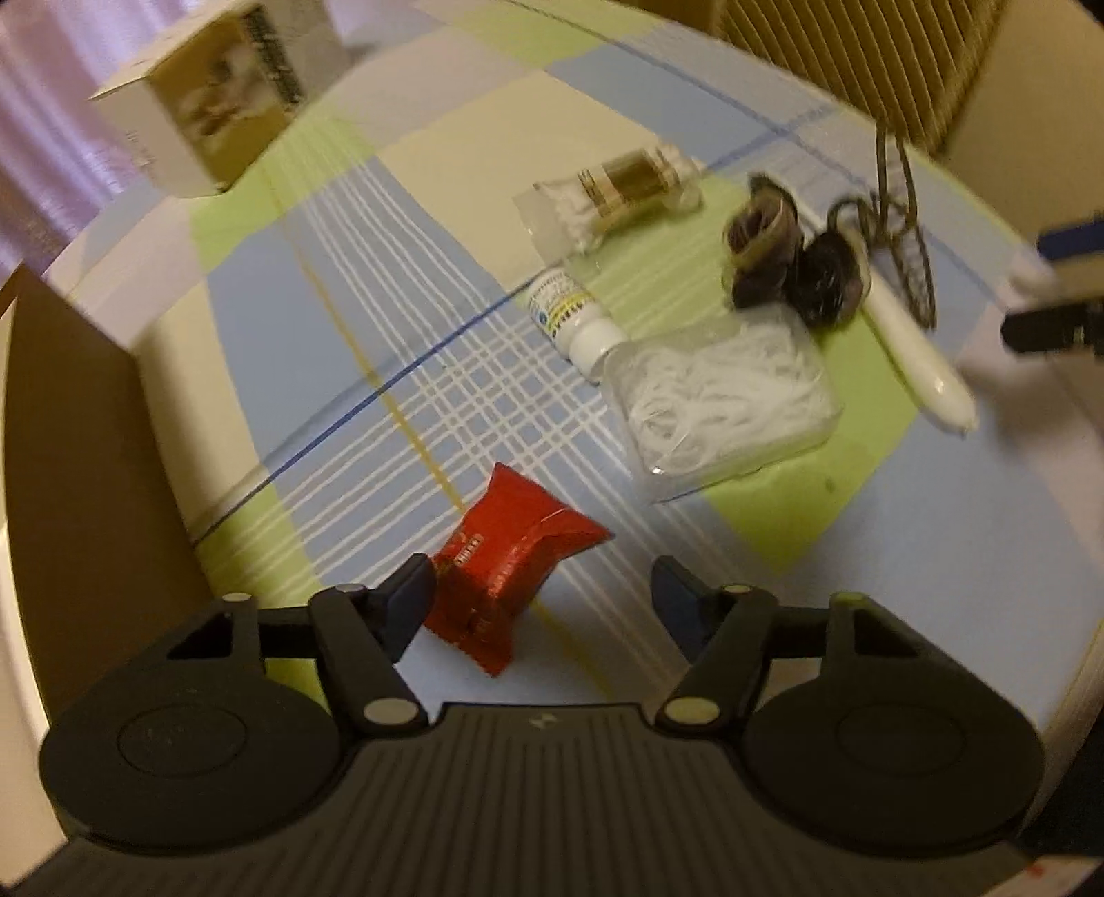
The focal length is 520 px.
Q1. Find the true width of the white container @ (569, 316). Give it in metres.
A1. 0.024

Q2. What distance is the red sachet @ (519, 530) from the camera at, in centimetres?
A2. 17.8

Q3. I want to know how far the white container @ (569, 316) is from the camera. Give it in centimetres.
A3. 20.4

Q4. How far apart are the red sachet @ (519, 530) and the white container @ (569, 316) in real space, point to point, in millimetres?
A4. 88

